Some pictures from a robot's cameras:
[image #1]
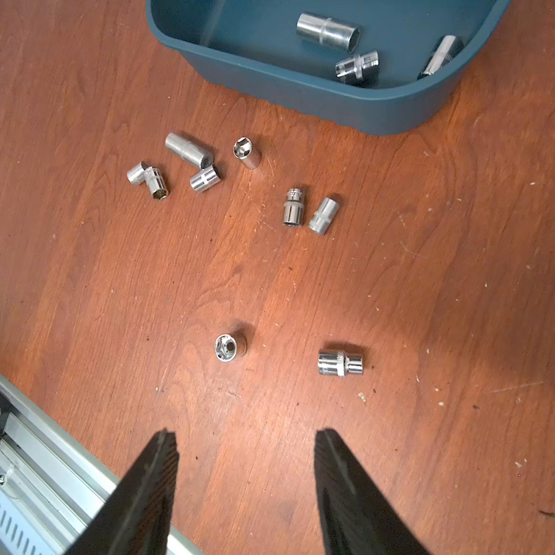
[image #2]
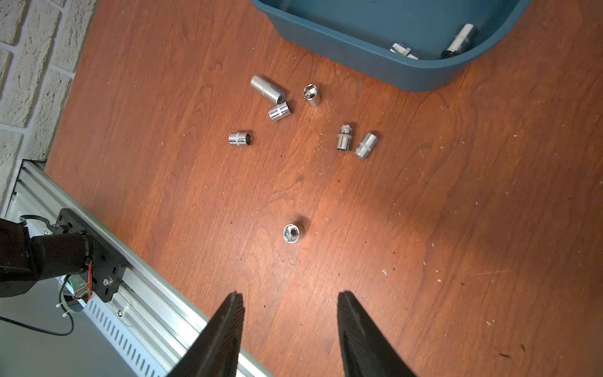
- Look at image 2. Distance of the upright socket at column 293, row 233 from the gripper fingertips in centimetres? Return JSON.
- {"estimate_cm": 14.4}
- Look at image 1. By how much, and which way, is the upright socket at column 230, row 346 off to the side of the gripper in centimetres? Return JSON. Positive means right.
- {"right_cm": -1.7}
